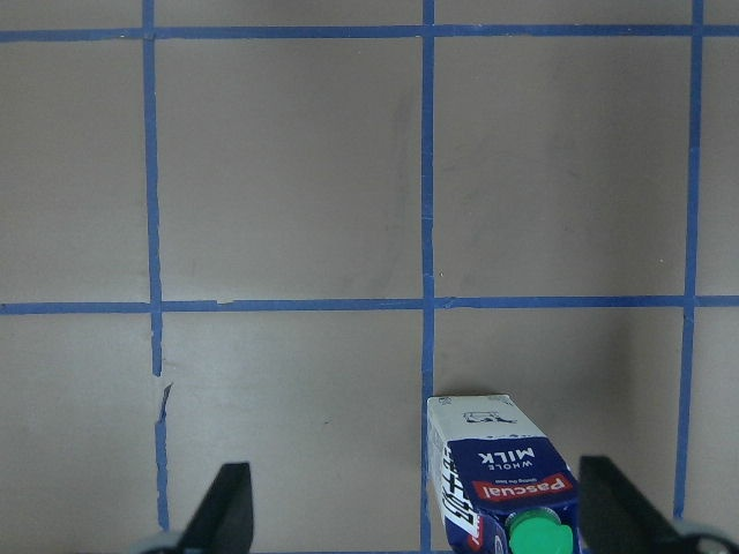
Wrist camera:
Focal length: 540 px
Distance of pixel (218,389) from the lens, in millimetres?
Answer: 492 mm
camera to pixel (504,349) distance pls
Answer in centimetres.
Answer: 49 cm
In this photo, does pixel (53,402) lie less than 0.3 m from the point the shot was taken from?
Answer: no
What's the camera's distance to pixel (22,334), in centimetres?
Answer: 49 cm
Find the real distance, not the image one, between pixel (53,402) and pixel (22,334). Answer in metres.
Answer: 0.07 m
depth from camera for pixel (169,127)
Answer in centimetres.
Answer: 47 cm
